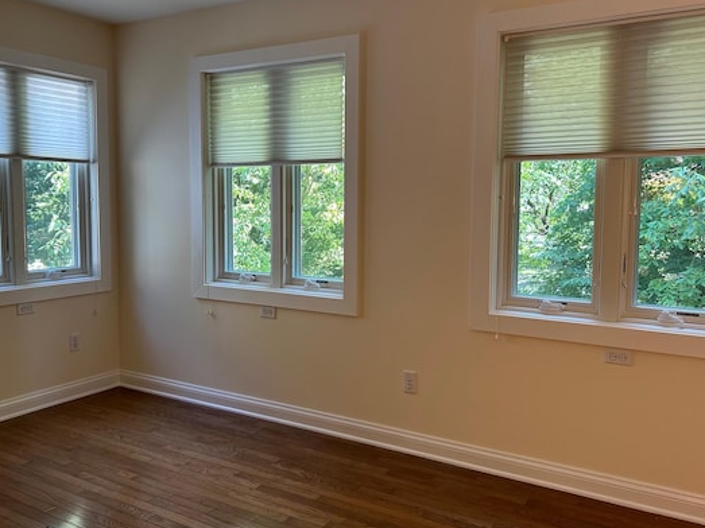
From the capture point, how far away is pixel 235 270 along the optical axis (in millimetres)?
4003

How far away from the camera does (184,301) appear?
13.4ft

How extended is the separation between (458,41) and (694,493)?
2449 millimetres

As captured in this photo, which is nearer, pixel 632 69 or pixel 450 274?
pixel 632 69

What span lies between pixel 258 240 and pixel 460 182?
151 cm

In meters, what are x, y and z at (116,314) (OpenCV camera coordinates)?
(-1.84, 0.39, 4.41)

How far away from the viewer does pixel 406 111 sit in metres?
3.12

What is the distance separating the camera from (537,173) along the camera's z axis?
116 inches

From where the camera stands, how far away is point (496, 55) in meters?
2.85

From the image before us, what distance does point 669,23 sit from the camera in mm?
2529

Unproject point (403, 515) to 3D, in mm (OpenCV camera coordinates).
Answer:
(234, 1150, 2644)

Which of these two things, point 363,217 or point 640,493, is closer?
point 640,493

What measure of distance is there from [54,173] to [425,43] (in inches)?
107

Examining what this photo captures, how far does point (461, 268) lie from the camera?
3048mm

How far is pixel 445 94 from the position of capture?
3002mm

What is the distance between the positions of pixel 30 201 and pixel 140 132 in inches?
34.9

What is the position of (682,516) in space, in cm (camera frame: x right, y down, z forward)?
(151, 115, 265)

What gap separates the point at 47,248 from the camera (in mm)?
3968

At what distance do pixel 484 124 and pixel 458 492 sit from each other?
1855 millimetres

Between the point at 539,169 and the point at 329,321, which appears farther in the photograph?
the point at 329,321

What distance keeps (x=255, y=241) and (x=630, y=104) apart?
2.39 meters
